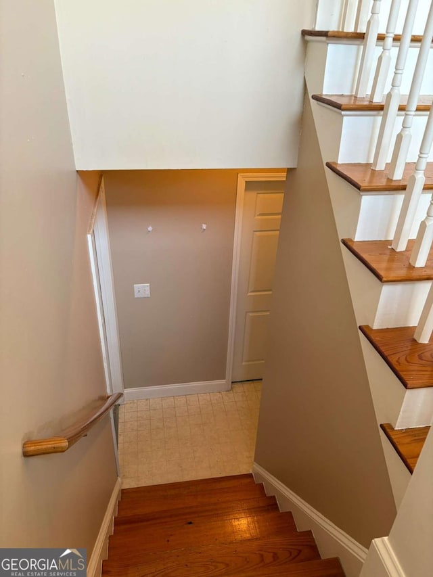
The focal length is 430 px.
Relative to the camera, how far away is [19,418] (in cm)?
102

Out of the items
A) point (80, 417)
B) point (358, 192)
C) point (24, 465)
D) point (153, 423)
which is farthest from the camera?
point (153, 423)

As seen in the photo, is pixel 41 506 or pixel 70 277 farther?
pixel 70 277

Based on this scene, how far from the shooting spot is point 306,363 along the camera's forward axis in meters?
1.94

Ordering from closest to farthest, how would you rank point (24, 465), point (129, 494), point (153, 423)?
point (24, 465), point (129, 494), point (153, 423)

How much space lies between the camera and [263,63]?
1.72 meters

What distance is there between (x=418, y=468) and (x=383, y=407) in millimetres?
487

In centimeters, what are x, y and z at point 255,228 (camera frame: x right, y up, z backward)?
(30, 46, -329)

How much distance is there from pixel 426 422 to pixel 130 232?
2.27m

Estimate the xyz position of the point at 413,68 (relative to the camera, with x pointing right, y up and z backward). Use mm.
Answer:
(738, 825, -1605)

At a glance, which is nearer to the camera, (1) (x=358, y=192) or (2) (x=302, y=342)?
(1) (x=358, y=192)

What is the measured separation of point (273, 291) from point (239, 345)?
59.9 inches

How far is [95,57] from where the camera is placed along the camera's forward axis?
160 centimetres

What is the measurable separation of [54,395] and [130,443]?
88.4 inches

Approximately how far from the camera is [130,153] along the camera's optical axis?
178cm

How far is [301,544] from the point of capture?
2.04m

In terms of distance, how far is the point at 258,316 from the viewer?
144 inches

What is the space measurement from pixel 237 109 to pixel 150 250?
151cm

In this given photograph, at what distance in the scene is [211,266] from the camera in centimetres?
328

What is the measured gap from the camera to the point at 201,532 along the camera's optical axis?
7.63 ft

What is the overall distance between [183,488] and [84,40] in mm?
2628

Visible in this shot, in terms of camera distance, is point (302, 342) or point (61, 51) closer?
point (61, 51)

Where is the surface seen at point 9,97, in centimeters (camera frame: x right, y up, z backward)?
(-49, 45, -101)
